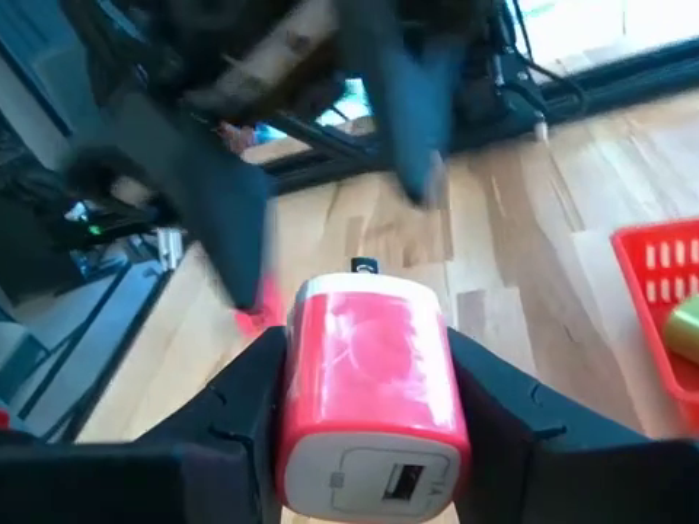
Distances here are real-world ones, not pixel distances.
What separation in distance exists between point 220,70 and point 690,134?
42.2cm

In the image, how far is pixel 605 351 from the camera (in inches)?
11.36

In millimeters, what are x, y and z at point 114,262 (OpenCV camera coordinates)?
(-1340, 3, 2593)

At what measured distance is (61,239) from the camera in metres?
0.693

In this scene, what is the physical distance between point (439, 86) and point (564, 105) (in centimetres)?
40.3

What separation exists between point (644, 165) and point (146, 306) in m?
0.495

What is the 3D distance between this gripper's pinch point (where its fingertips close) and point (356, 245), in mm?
349

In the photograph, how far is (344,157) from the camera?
55.3cm

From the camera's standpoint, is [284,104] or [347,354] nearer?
[347,354]

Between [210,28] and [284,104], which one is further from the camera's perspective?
[284,104]

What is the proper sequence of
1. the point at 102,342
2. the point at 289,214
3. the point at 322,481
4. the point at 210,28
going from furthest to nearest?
the point at 102,342, the point at 289,214, the point at 210,28, the point at 322,481

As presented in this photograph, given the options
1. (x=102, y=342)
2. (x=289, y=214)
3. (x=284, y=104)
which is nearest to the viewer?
(x=284, y=104)

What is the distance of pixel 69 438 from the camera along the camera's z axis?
38.1cm

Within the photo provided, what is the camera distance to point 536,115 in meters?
0.481

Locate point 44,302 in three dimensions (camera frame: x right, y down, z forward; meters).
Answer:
(-1.711, 0.224, 2.519)

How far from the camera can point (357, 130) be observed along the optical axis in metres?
0.675

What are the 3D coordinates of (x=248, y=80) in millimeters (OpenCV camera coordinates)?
(-34, -62, 157)

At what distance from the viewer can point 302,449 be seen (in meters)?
0.069

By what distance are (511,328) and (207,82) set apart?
251 mm

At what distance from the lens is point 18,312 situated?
2.547 metres

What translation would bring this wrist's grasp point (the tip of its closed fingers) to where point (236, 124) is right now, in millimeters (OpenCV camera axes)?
(-45, -68, 60)

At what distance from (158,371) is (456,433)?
0.396 m

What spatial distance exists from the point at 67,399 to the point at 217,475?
6.959 feet

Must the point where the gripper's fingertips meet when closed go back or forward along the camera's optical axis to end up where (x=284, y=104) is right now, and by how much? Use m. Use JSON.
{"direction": "forward", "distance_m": 0.061}

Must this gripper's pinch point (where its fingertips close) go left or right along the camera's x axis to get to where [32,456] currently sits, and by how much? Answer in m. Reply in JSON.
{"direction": "left", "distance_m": 0.027}

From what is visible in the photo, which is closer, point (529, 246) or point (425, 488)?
point (425, 488)

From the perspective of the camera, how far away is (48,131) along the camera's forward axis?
233.3 centimetres
